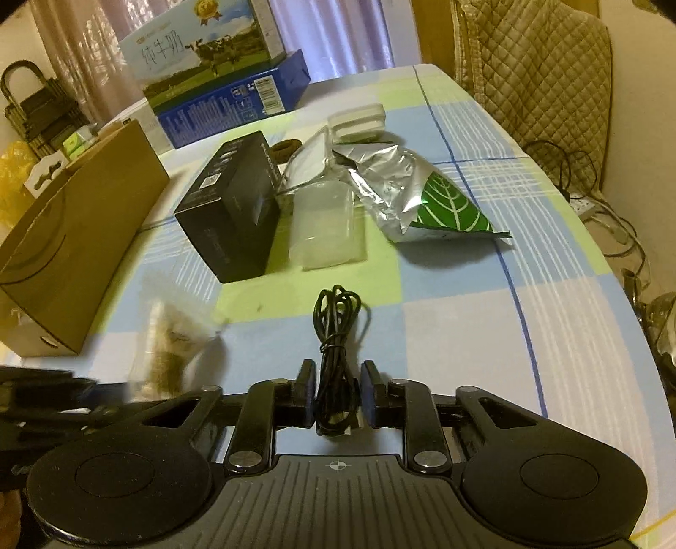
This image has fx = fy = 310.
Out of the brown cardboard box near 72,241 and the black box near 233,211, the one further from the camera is the brown cardboard box.
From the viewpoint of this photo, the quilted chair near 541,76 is 473mm away.
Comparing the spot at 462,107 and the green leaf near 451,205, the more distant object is the spot at 462,107.
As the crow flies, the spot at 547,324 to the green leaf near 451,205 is 106mm.
